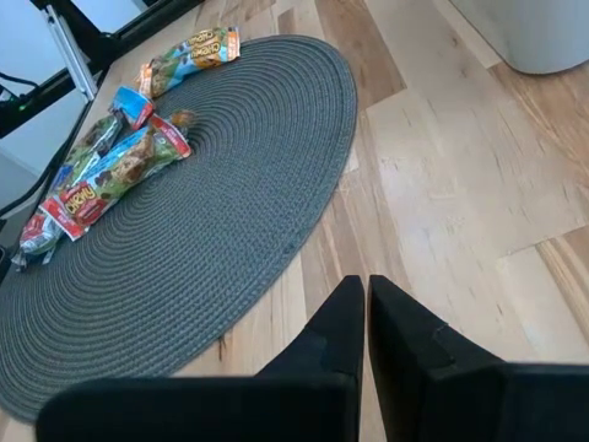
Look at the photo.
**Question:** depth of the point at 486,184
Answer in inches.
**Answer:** About 7.3 in from the camera.

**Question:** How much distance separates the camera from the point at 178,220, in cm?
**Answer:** Around 29.7 cm.

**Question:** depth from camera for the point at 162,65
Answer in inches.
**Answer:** The point at 162,65 sits about 17.6 in away.

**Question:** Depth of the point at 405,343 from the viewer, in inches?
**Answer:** It's 2.6 in away.

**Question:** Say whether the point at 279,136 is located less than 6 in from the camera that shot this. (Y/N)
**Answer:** N

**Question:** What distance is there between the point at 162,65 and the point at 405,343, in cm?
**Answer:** Best guess: 45.6 cm.

